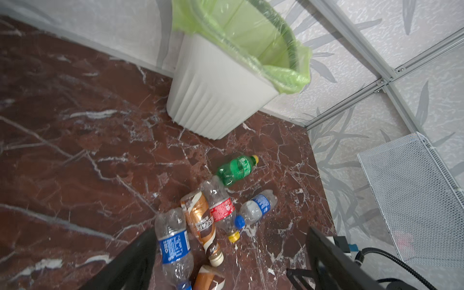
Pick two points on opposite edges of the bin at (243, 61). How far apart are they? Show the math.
True size ≈ 26.5 cm
Edges: (176, 67), (309, 72)
Apparent size = √((309 - 176)² + (72 - 67)²) = 133 px
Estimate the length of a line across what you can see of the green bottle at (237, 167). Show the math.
True size ≈ 5.8 cm
Edges: (233, 159), (243, 177)
Apparent size = √((243 - 233)² + (177 - 159)²) = 21 px
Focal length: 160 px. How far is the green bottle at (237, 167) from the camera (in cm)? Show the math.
Distance = focal length · true size / apparent size = 160 · 5.8 / 21 = 44.2 cm
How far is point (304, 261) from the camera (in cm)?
54.5
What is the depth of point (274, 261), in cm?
48.7
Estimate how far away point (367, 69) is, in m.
0.635
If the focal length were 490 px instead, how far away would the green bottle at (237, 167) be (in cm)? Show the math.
Distance = focal length · true size / apparent size = 490 · 5.8 / 21 = 135.3 cm
